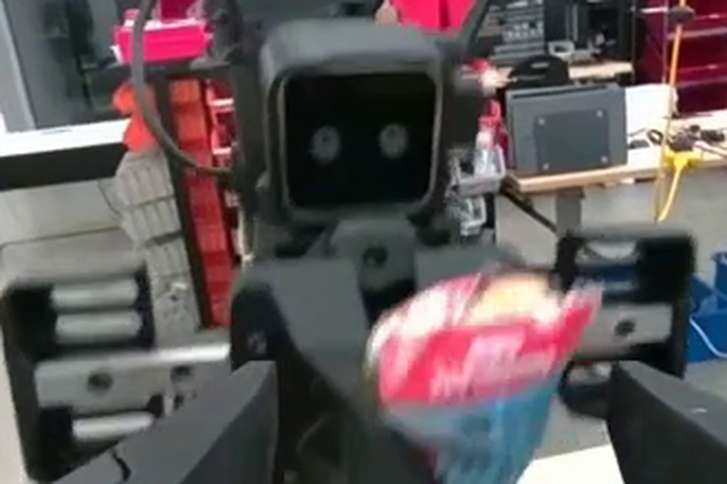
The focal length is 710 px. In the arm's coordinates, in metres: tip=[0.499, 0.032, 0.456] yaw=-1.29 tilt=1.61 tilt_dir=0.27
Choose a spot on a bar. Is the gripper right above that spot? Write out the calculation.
Bar: at (472, 364)
Where the gripper would land: (443, 387)
Offset right in the picture ≈ 0.004 m
Offset up in the picture ≈ -0.003 m
Picture right, in the arm's axes = (cos(yaw), sin(yaw)) = (cos(-1.29), sin(-1.29)) = (0.277, -0.961)
Picture up, in the arm's axes = (-sin(yaw), cos(yaw)) = (0.961, 0.277)
Move = offset right × picture right + offset up × picture up = 0.004 × (0.277, -0.961) + (-0.003) × (0.961, 0.277) = (-0.002, -0.005) m
Target = tip + move = (0.499, 0.032) + (-0.002, -0.005) = (0.497, 0.027) m
Length of the move = √((-0.002)² + (-0.005)²) = 0.005 m
Lined up (within 0.02 m)? 0.005 < 0.02, so yes
